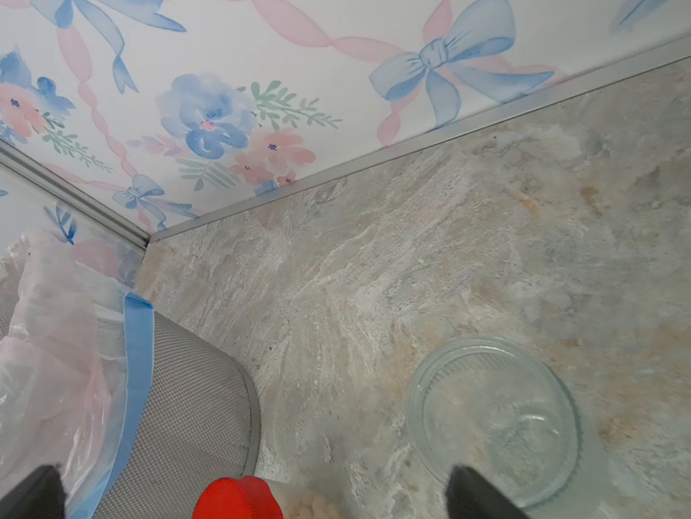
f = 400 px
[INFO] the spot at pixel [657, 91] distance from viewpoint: 0.403 m.
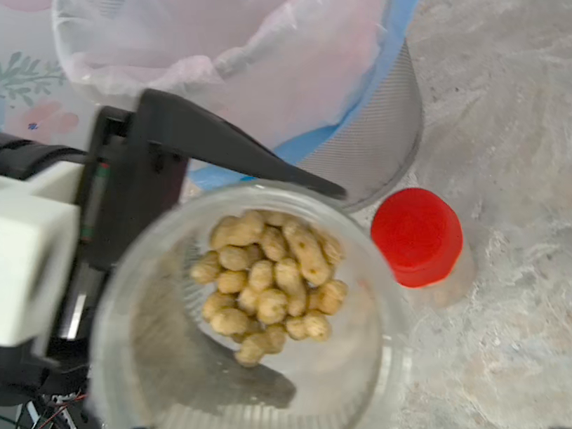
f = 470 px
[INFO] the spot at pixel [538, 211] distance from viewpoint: 0.434 m.
